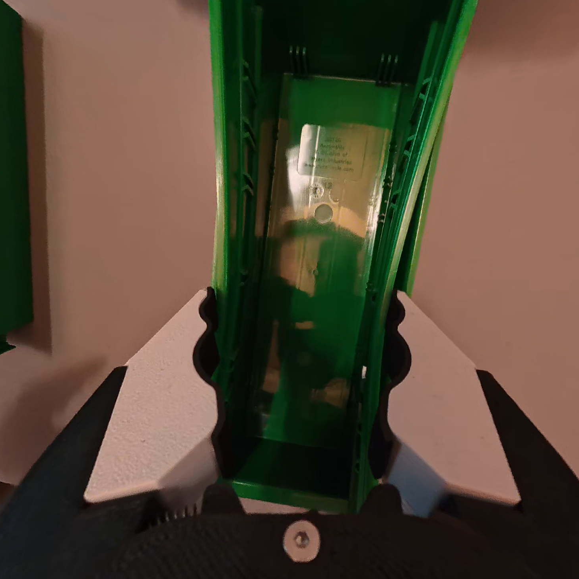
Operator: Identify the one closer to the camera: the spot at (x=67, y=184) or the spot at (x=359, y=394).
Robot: The spot at (x=359, y=394) is closest.
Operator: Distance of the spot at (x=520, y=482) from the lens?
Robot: Looks like 5.6 centimetres.
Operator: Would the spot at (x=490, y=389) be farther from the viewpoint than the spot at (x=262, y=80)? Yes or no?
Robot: No.
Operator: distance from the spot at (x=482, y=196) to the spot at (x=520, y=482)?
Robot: 25.9 centimetres
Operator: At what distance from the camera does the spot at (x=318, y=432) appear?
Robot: The depth is 21.1 centimetres.
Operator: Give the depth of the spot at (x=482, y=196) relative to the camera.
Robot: Looks like 26.2 centimetres.
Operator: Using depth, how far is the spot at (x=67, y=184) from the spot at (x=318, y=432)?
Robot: About 31.0 centimetres.
